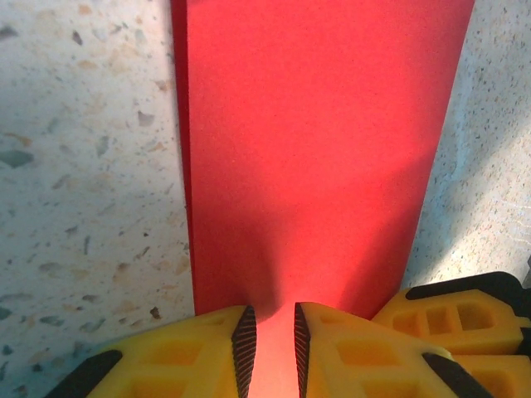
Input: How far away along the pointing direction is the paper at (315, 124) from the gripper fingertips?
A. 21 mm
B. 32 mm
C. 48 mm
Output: A
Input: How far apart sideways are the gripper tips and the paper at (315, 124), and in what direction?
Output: right by 12 mm
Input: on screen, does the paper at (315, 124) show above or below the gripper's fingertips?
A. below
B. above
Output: B
